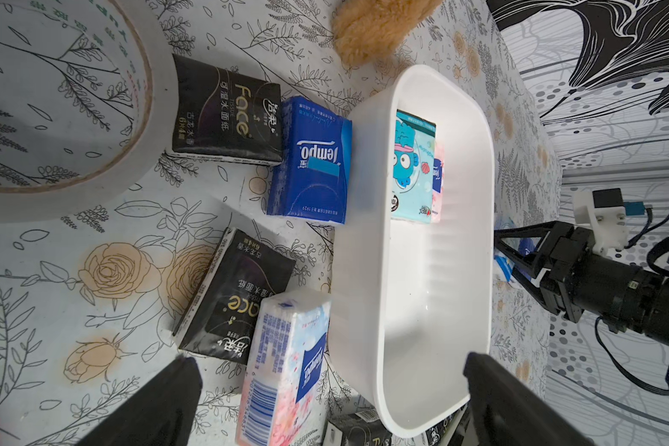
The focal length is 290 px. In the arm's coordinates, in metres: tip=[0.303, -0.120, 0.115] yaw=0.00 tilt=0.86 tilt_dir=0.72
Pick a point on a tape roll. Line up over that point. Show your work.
Tape roll: at (31, 79)
Where the gripper would land: (226, 310)
Error right in the image ≈ -0.081 m
Error up in the image ≈ 0.104 m
Image right, in the arm's axes = (cos(yaw), sin(yaw)) = (cos(0.00), sin(0.00)) = (1.000, 0.000)
Image up, in the arm's axes = (-sin(yaw), cos(yaw)) = (0.000, 1.000)
Move = error right · image right + error up · image up = -0.081 · (1.000, 0.000) + 0.104 · (0.000, 1.000) = (-0.081, 0.104) m
New position = tip + move = (0.303, -0.120) + (-0.081, 0.104) = (0.222, -0.016) m
Length of the move = √((-0.081)² + 0.104²) = 0.132 m
Lined up already (within 0.02 m)? 0.132 ≥ 0.02, so no
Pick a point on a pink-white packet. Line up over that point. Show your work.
Pink-white packet: at (288, 368)
Where the gripper would land: (226, 310)
Error right in the image ≈ 0.024 m
Error up in the image ≈ -0.028 m
Image right, in the arm's axes = (cos(yaw), sin(yaw)) = (cos(0.00), sin(0.00)) = (1.000, 0.000)
Image up, in the arm's axes = (-sin(yaw), cos(yaw)) = (0.000, 1.000)
Move = error right · image right + error up · image up = 0.024 · (1.000, 0.000) + (-0.028) · (0.000, 1.000) = (0.024, -0.028) m
New position = tip + move = (0.303, -0.120) + (0.024, -0.028) = (0.327, -0.148) m
Length of the move = √(0.024² + (-0.028)²) = 0.037 m
Lined up already (within 0.02 m)? 0.037 ≥ 0.02, so no
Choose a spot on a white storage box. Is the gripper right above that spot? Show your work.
White storage box: at (360, 257)
Where the gripper would land: (226, 310)
Error right in the image ≈ 0.083 m
Error up in the image ≈ 0.022 m
Image right, in the arm's axes = (cos(yaw), sin(yaw)) = (cos(0.00), sin(0.00)) = (1.000, 0.000)
Image up, in the arm's axes = (-sin(yaw), cos(yaw)) = (0.000, 1.000)
Move = error right · image right + error up · image up = 0.083 · (1.000, 0.000) + 0.022 · (0.000, 1.000) = (0.083, 0.022) m
New position = tip + move = (0.303, -0.120) + (0.083, 0.022) = (0.386, -0.098) m
Length of the move = √(0.083² + 0.022²) = 0.086 m
Lined up (within 0.02 m)? 0.086 ≥ 0.02, so no
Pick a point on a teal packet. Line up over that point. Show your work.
Teal packet: at (413, 168)
Where the gripper would land: (226, 310)
Error right in the image ≈ 0.117 m
Error up in the image ≈ 0.080 m
Image right, in the arm's axes = (cos(yaw), sin(yaw)) = (cos(0.00), sin(0.00)) = (1.000, 0.000)
Image up, in the arm's axes = (-sin(yaw), cos(yaw)) = (0.000, 1.000)
Move = error right · image right + error up · image up = 0.117 · (1.000, 0.000) + 0.080 · (0.000, 1.000) = (0.117, 0.080) m
New position = tip + move = (0.303, -0.120) + (0.117, 0.080) = (0.420, -0.040) m
Length of the move = √(0.117² + 0.080²) = 0.142 m
Lined up already (within 0.02 m)? 0.142 ≥ 0.02, so no
